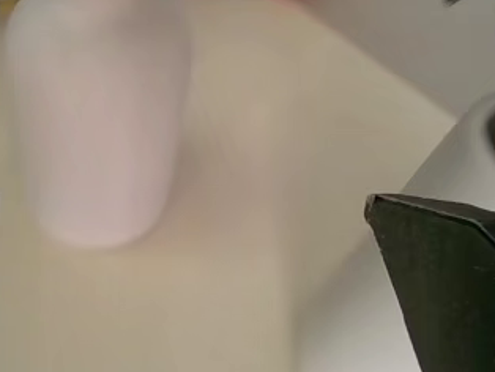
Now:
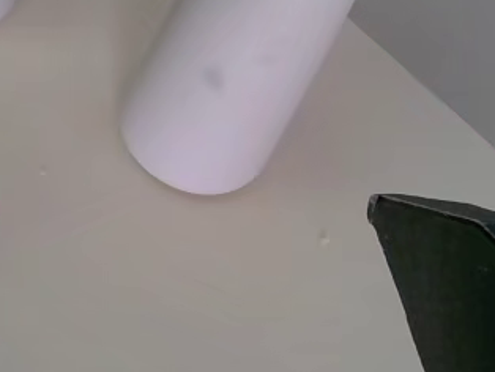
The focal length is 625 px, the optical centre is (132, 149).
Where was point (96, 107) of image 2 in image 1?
[264, 338]
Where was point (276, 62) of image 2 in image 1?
out of view
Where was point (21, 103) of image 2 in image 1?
[174, 334]
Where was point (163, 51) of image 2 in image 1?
[359, 296]
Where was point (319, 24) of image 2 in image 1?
out of view
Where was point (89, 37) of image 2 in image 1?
[249, 242]
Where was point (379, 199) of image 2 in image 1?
on the gripper
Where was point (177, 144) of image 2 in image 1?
out of view
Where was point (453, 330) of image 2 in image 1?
on the gripper
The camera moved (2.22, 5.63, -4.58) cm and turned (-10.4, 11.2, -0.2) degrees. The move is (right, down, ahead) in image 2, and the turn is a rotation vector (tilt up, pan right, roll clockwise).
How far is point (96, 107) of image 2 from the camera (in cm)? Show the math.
Same point in image 1: (264, 338)
Lens distortion: small
With the camera's turn undone = (264, 338) rotated by (10.4, -11.2, 0.2) degrees = (137, 217)
Disparity in y = 217 − 107 = 110 px
Pixels from centre = 217 − 149 = 68 px
Depth = (focal length × move down − pixels from centre × move ahead) / disparity = (625 × 5.63 − 68 × (-4.58)) / 110 = (3518.75 − (-311.44)) / 110 = 3830.19 / 110 = 34.8 cm
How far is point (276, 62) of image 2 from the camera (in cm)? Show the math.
Same point in image 1: out of view, so can't triangulate
Depth by eye ≈ 25.6 cm
